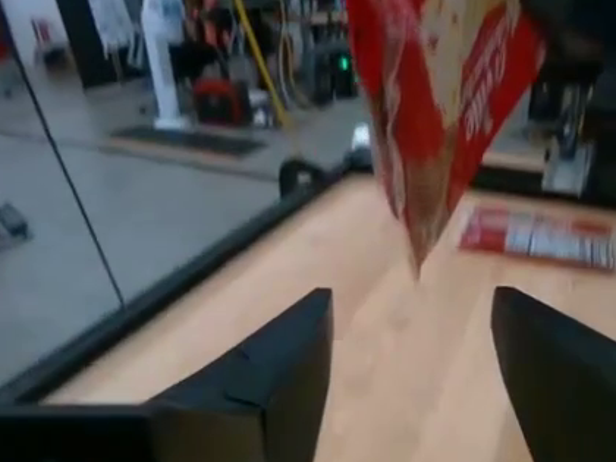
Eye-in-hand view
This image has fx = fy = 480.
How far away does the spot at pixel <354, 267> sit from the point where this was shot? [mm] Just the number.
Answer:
490
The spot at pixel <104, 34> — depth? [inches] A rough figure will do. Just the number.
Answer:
204
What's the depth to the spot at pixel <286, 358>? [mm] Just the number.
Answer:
73
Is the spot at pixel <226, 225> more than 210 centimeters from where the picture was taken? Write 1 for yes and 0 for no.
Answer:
1
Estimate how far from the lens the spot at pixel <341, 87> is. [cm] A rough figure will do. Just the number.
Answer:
495
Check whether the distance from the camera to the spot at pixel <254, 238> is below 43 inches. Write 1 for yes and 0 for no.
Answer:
1
